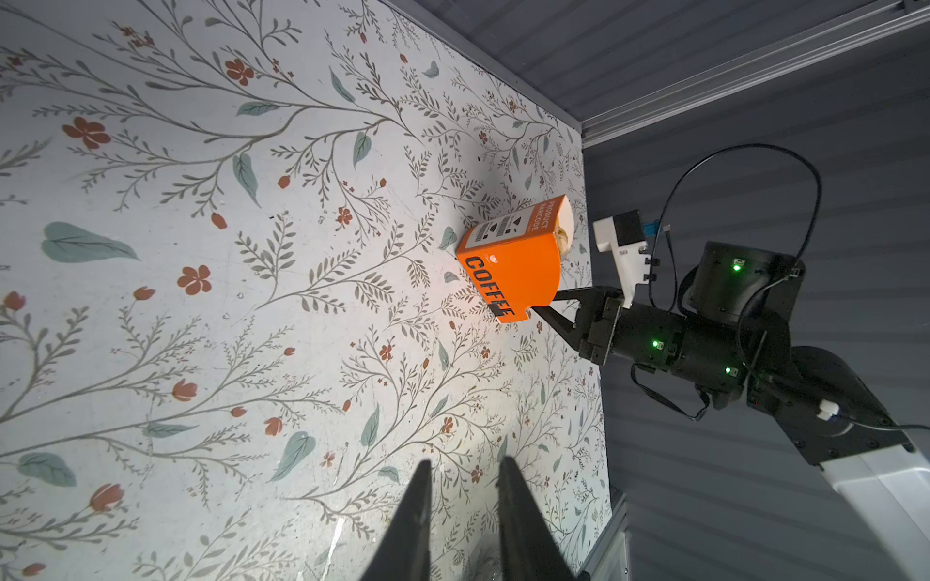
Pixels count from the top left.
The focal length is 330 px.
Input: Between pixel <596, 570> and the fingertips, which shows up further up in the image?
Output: In the image, the fingertips appear further up.
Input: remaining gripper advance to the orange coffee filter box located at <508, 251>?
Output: Around 9.4 in forward.
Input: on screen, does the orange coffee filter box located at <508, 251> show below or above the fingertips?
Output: The orange coffee filter box located at <508, 251> appears above the fingertips in the image.
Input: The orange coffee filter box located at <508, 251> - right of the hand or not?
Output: yes
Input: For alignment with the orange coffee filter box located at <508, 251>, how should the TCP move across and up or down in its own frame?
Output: Go 1.8 in right and 0.9 in down.
